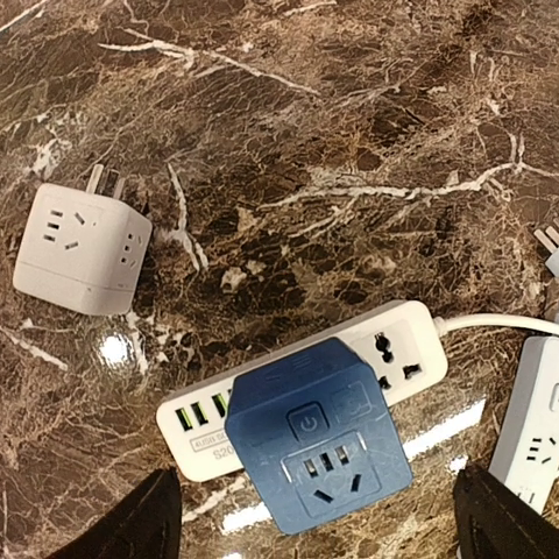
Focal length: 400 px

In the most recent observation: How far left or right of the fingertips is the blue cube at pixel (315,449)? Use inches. left by 0.1 inches
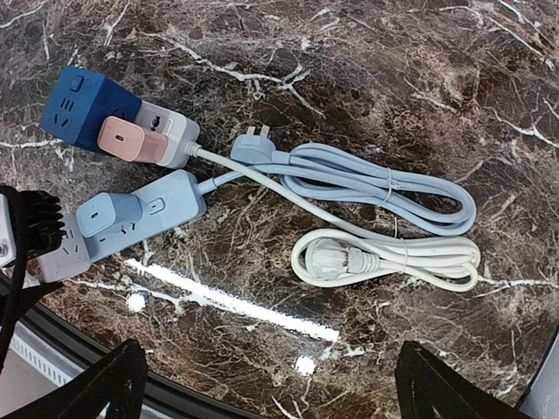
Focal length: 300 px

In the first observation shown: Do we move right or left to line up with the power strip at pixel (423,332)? right
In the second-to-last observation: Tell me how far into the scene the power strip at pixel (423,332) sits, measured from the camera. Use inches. 8.2 inches
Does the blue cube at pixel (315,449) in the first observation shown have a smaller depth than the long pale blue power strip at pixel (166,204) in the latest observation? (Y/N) Y
